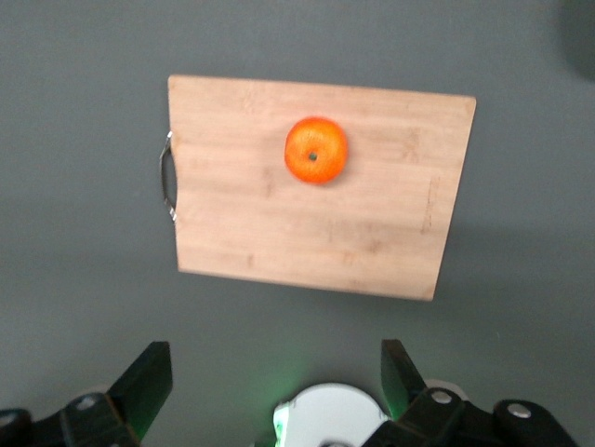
The board @ (366, 232) has a width of 32.4 cm.
Comparing how far the board @ (366, 232) and the orange @ (317, 142) are from the camera, the nearer is the orange.
The real width of the orange @ (317, 142) is roughly 6.2 cm.
